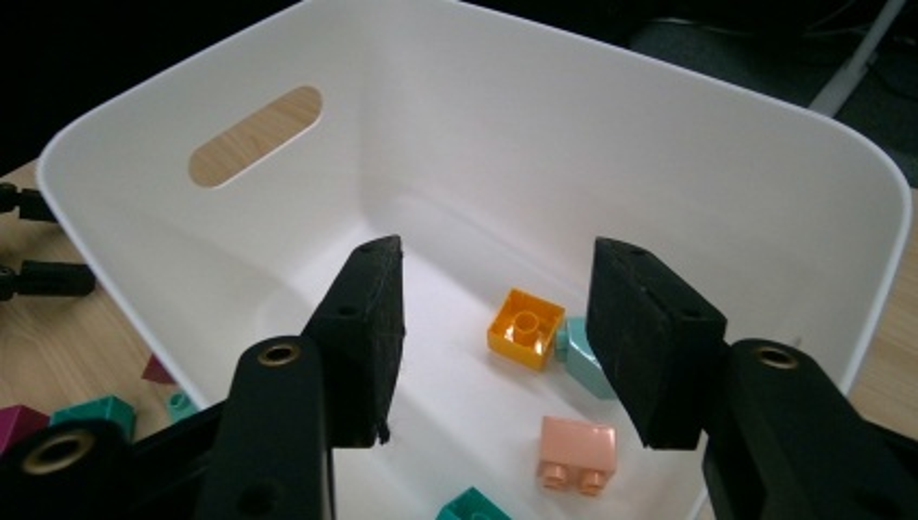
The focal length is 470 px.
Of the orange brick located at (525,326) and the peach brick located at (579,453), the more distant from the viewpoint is the orange brick.
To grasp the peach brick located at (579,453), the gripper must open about 3.1 cm.
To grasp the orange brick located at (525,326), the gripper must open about 3.3 cm.
